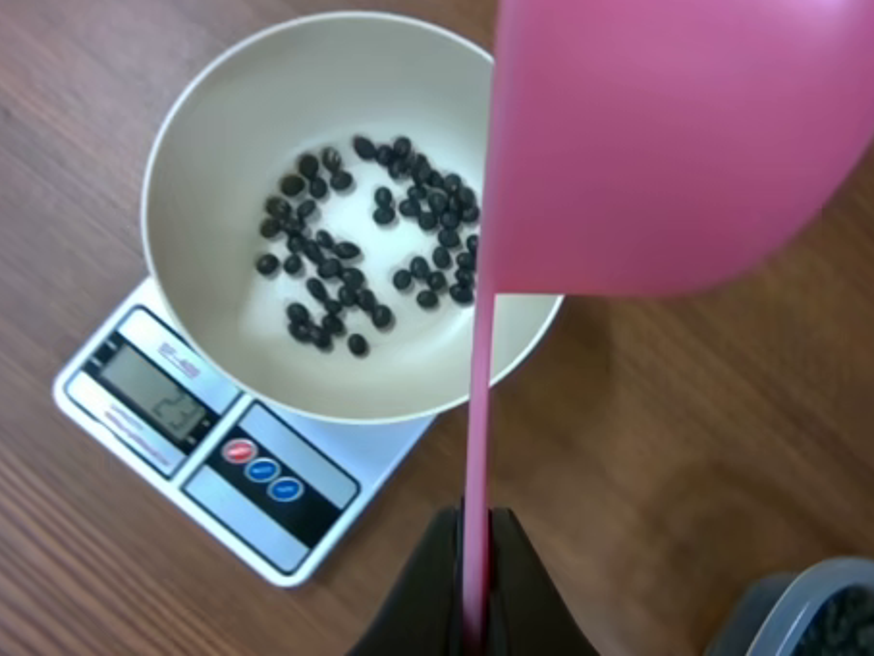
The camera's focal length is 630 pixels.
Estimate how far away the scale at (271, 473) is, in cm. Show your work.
Real span: about 15.2 cm
Opposite edges: (112, 314), (362, 508)
Span in pixels = sqrt((362 - 112)^2 + (508 - 314)^2) = 316 px
Distance from the camera = focal length * real span / span in pixels = 630 * 15.2 / 316 = 30.3 cm
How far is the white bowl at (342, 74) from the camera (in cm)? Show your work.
Real span: about 16.0 cm
Opposite edges: (296, 409), (326, 14)
Span in pixels = sqrt((326 - 296)^2 + (409 - 14)^2) = 396 px
Distance from the camera = focal length * real span / span in pixels = 630 * 16.0 / 396 = 25.5 cm
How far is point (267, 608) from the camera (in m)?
0.304
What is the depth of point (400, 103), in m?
0.297
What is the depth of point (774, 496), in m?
0.352
